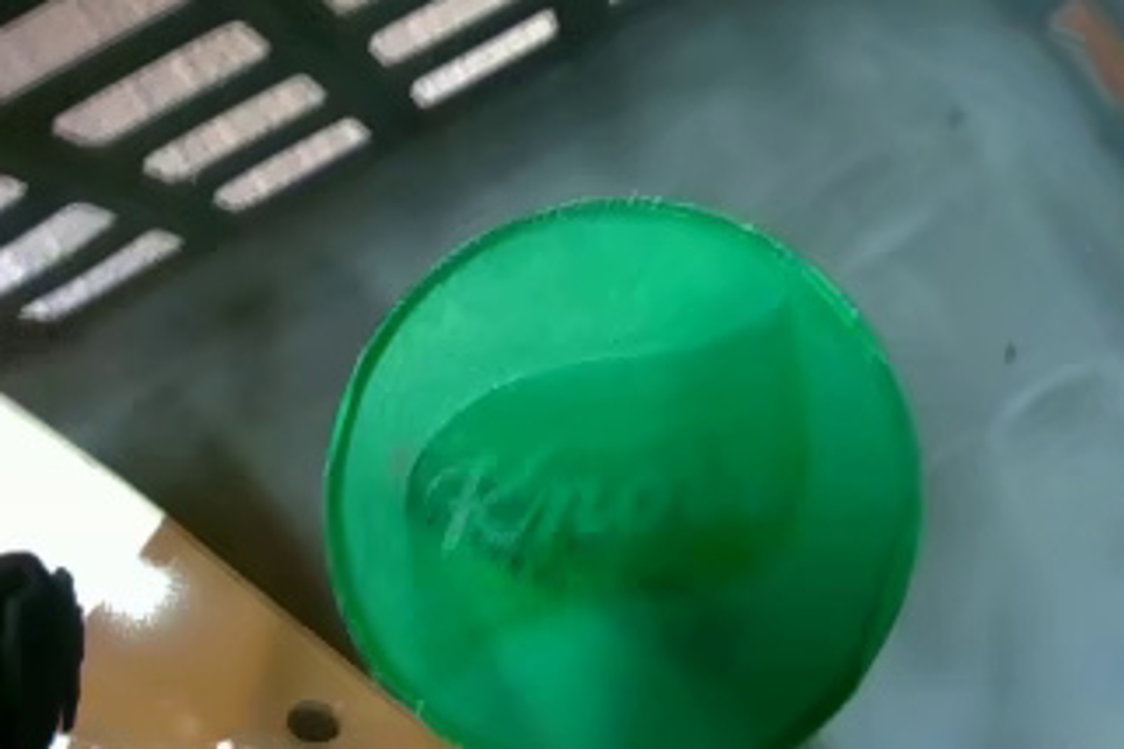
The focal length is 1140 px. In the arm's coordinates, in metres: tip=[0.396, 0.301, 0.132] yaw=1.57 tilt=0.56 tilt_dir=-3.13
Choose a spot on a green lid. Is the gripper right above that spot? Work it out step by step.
Green lid: at (625, 512)
Going straight down, the gripper lands at: (631, 549)
Error right in the picture ≈ -0.001 m
Error up in the picture ≈ 0.004 m
Picture right, in the arm's axes = (cos(yaw), sin(yaw)) = (cos(1.57), sin(1.57)) = (0.001, 1.000)
Picture up, in the arm's axes = (-sin(yaw), cos(yaw)) = (-1.000, 0.001)
Move = error right · picture right + error up · picture up = -0.001 · (0.001, 1.000) + 0.004 · (-1.000, 0.001) = (-0.004, -0.001) m
New position = tip + move = (0.396, 0.301) + (-0.004, -0.001) = (0.392, 0.300) m
Distance to move = √((-0.004)² + (-0.001)²) = 0.004 m
Lined up (within 0.02 m)? 0.004 < 0.02, so yes
